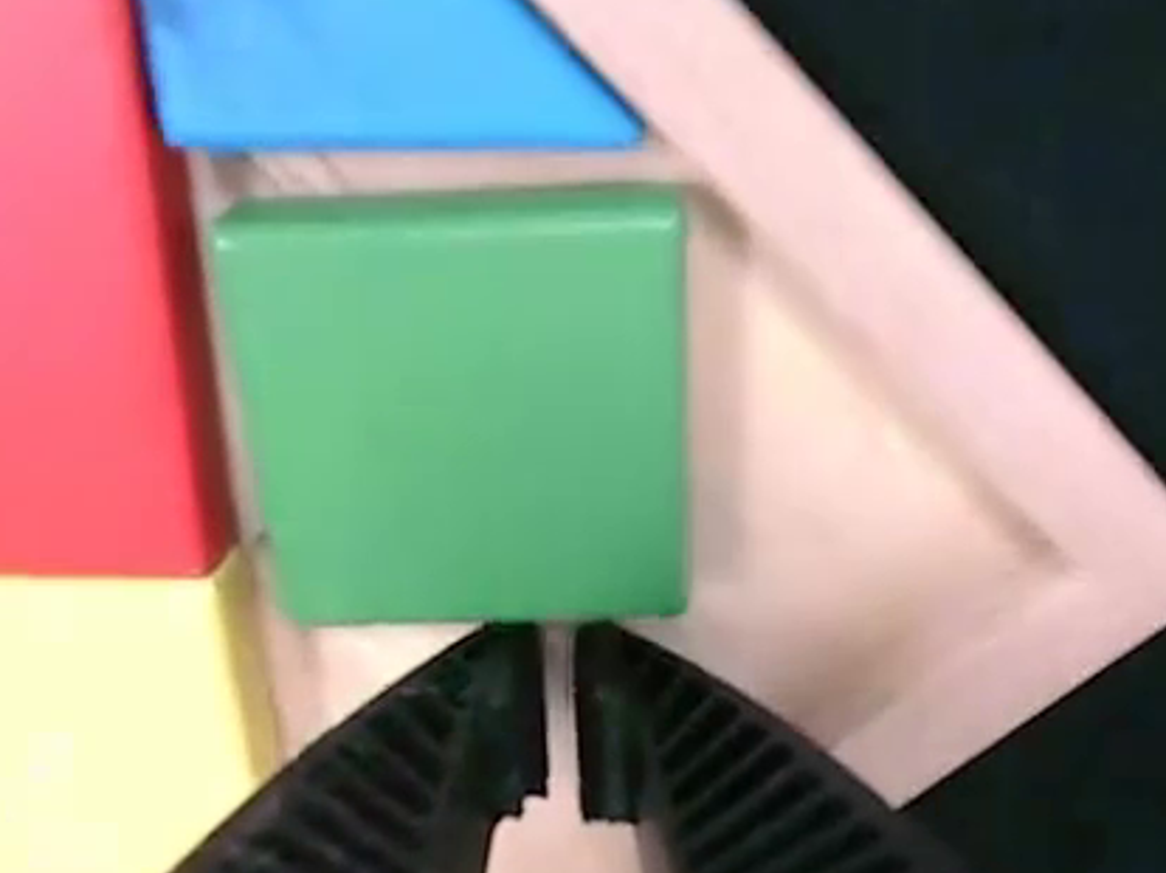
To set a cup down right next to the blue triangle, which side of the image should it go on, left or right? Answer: left
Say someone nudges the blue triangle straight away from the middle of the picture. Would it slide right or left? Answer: left
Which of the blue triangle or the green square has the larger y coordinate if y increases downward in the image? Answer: the green square
